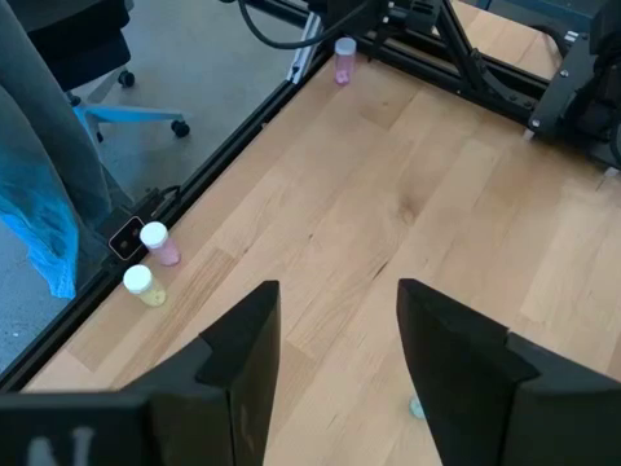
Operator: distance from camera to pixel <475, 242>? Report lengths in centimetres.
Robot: Roughly 48.3 centimetres from the viewpoint.
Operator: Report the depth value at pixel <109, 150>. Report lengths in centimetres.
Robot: The depth is 159.0 centimetres.
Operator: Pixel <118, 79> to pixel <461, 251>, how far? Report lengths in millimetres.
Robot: 1745 millimetres or so.
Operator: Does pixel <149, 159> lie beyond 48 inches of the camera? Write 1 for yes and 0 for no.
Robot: 1
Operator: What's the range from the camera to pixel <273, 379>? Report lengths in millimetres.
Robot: Roughly 92 millimetres.
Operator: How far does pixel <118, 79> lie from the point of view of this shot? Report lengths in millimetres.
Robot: It's about 1744 millimetres away.
